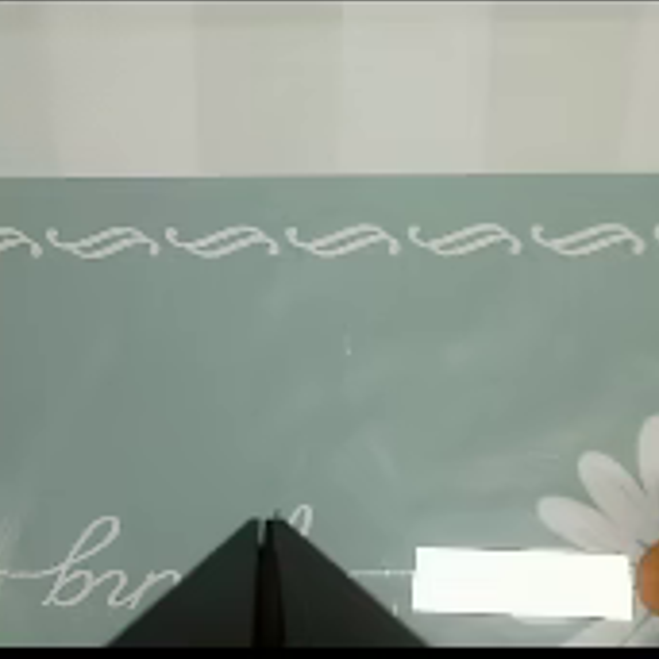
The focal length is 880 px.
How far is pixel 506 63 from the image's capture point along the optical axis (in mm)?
264

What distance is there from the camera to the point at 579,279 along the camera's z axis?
0.287 m

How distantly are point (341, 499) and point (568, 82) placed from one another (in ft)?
0.499

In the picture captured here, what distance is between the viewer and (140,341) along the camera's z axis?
0.286 meters

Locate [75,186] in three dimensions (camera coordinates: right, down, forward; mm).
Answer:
(-78, -44, 268)

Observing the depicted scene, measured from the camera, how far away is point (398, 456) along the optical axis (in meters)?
0.305

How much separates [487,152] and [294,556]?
0.151 metres

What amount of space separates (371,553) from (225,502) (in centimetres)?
5.6

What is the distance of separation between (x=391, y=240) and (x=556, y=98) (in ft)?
0.205

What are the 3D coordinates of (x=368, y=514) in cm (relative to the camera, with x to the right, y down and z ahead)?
(1.4, 6.6, 31.2)

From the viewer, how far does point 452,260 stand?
282 mm

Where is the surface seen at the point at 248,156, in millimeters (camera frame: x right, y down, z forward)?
(-24, -52, 268)

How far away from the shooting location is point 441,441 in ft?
0.997

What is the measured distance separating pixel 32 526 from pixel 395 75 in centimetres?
19.6

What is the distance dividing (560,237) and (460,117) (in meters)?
0.049

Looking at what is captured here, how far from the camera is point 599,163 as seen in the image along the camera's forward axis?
275mm

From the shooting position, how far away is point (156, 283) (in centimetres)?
27.9

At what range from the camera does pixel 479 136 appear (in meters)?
0.270
